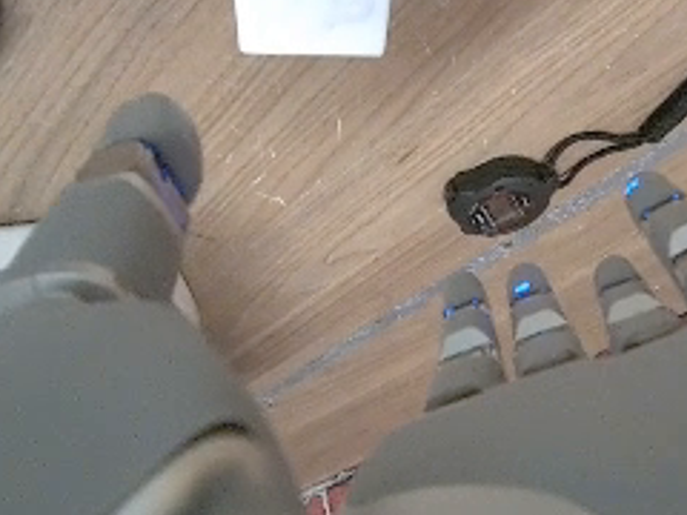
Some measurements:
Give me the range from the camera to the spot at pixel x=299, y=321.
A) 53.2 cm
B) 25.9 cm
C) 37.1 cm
A
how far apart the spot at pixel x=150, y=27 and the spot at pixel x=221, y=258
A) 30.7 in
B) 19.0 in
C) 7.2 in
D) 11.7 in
C
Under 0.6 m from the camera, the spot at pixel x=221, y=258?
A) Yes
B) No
A
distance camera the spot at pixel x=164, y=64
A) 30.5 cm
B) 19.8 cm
A
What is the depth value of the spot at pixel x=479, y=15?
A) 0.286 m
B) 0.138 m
A
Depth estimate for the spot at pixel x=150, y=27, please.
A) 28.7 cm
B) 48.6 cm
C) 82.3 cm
A
